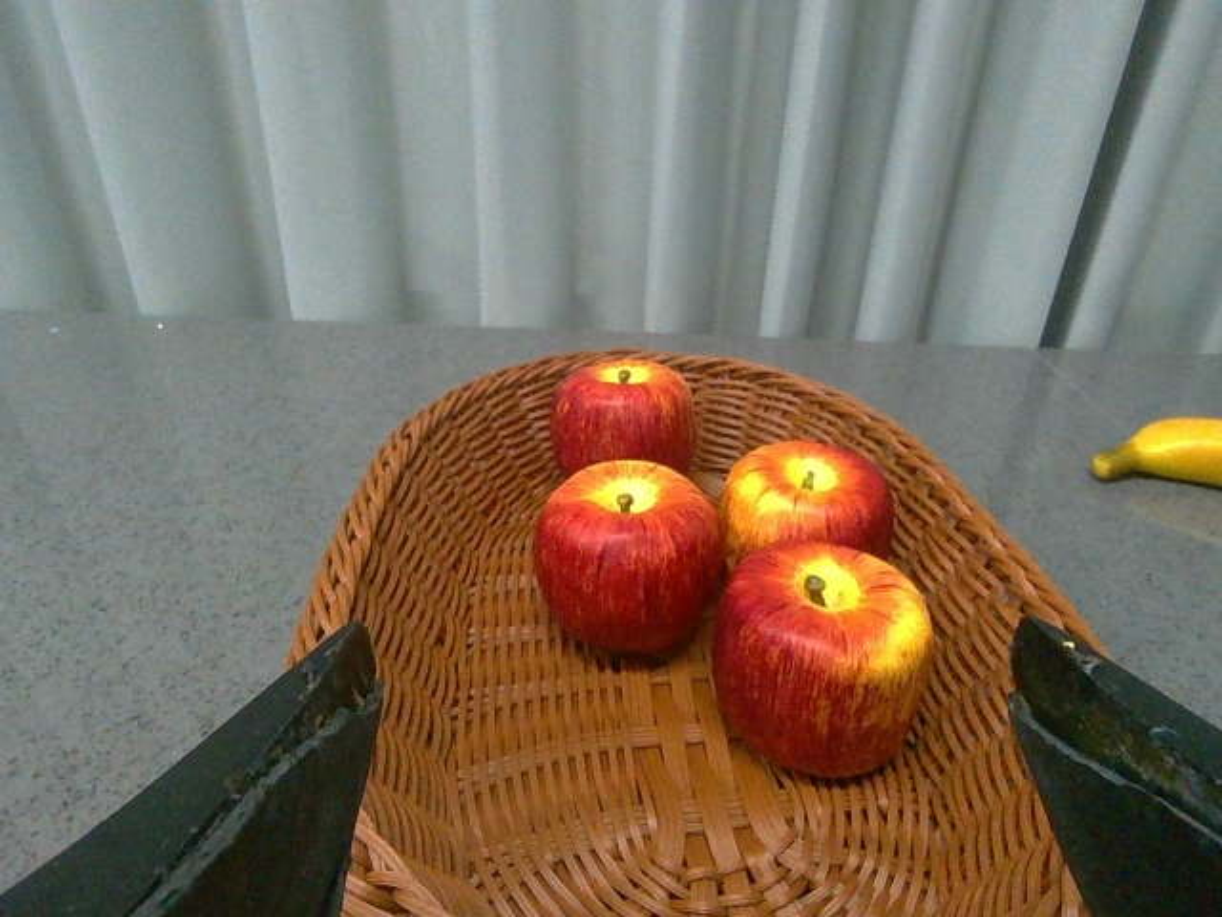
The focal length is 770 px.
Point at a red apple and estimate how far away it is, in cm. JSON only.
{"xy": [821, 631], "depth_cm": 22.1}
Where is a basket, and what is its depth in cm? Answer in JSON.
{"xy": [554, 778], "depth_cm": 24.3}
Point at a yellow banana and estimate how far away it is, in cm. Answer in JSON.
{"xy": [1173, 447], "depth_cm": 44.1}
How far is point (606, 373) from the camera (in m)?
0.363
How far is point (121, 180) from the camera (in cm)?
60.5
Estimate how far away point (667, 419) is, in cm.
34.5
